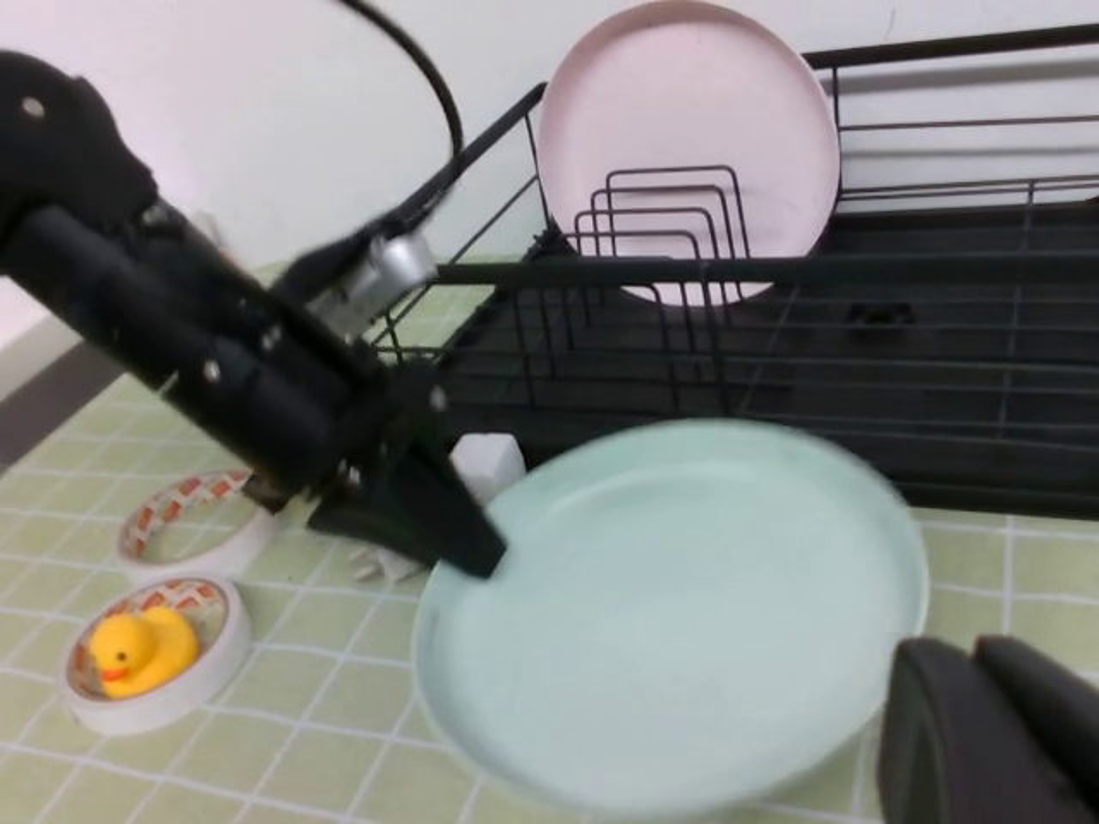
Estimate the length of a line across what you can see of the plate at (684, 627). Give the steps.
Physical size ≈ 20.5 cm
Edges: (418, 619), (922, 619)
Size in pixels = 922 - 418 = 504 px
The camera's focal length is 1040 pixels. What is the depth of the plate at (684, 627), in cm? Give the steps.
Depth = focal length × physical size / size in pixels = 1040 × 20.5 / 504 = 42.3 cm
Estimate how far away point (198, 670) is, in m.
0.476
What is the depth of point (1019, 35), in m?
0.650
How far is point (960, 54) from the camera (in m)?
0.669
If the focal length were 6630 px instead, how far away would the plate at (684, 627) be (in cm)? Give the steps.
Depth = focal length × physical size / size in pixels = 6630 × 20.5 / 504 = 269.7 cm
